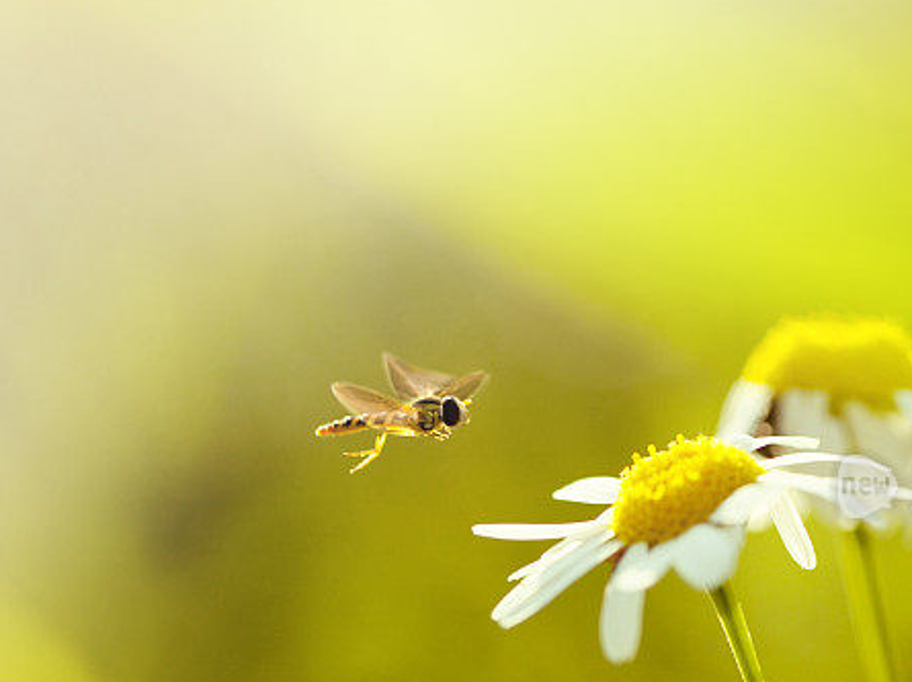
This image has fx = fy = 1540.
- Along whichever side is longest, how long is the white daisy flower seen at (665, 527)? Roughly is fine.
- about 21 mm
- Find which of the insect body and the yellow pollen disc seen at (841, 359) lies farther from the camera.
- the yellow pollen disc
